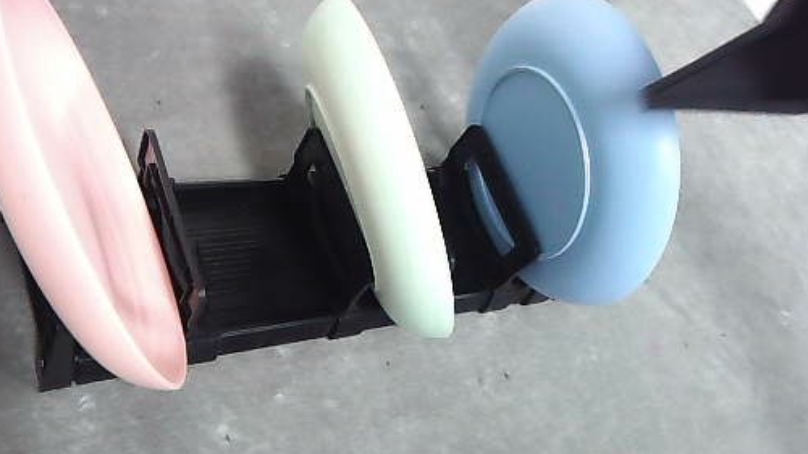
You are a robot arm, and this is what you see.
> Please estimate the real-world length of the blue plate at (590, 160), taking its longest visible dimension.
18.3 cm
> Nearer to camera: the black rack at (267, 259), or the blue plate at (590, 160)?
the blue plate
